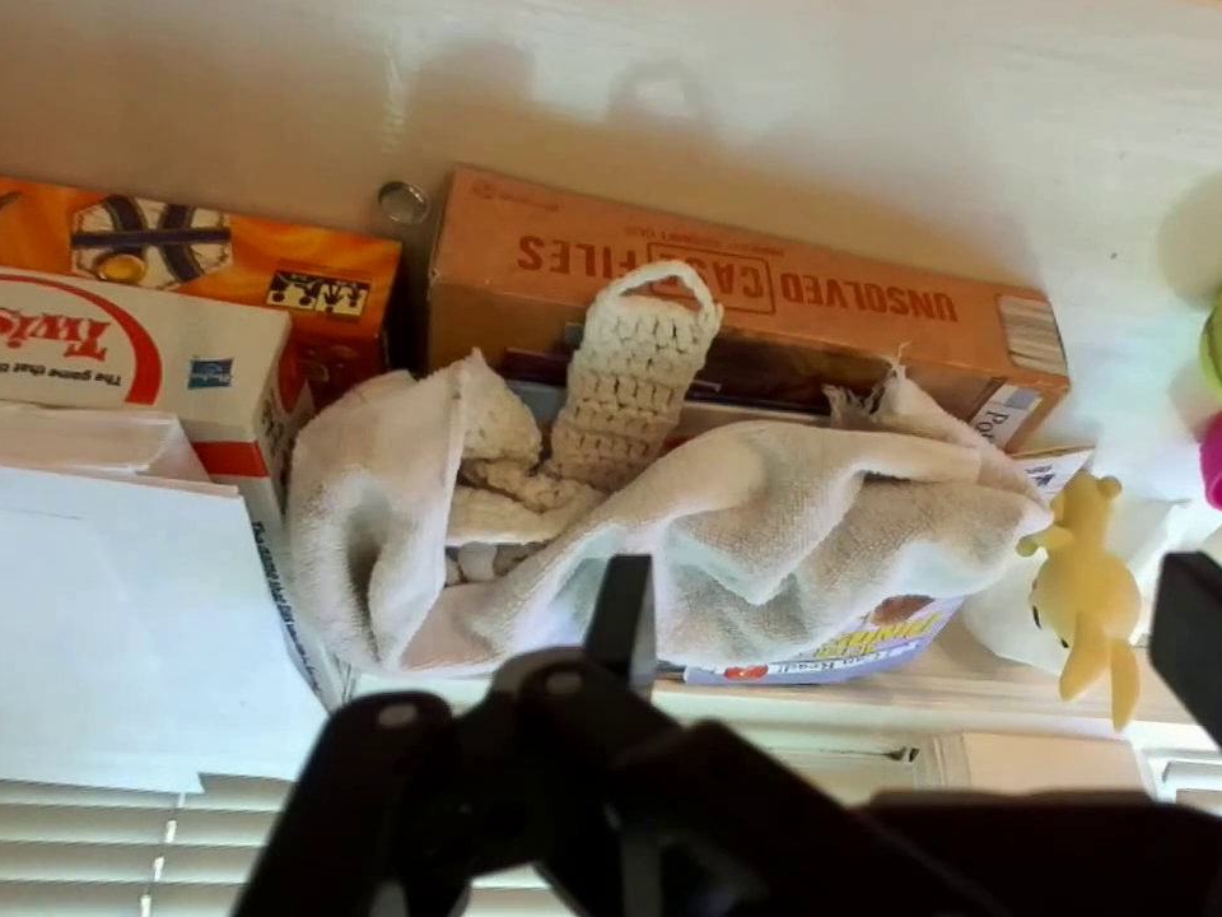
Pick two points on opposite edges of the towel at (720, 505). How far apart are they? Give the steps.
Real span ≈ 26.9 cm
Edge pixels: (288, 519), (1038, 496)
Apparent span = √((1038 − 288)² + (519 − 496)²) = 750 px
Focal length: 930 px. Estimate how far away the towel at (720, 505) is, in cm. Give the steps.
Distance = focal length × real span ÷ apparent span = 930 × 26.9 ÷ 750 = 33.4 cm
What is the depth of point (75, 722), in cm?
44.1
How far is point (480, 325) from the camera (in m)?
0.326
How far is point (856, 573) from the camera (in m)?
0.352
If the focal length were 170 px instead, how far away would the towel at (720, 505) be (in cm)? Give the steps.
Distance = focal length × real span ÷ apparent span = 170 × 26.9 ÷ 750 = 6.1 cm
